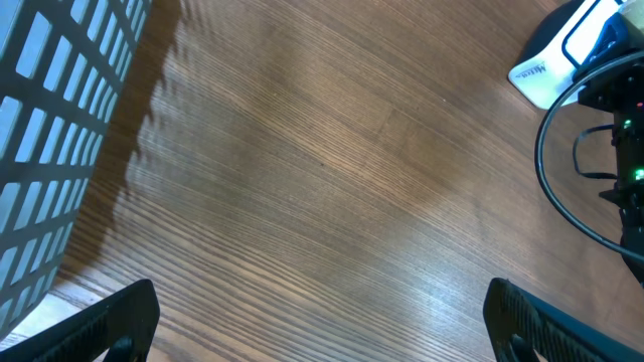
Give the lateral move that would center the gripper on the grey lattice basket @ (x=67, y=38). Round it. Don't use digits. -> Left: twelve centimetres
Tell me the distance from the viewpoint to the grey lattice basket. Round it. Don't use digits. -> Sixteen centimetres
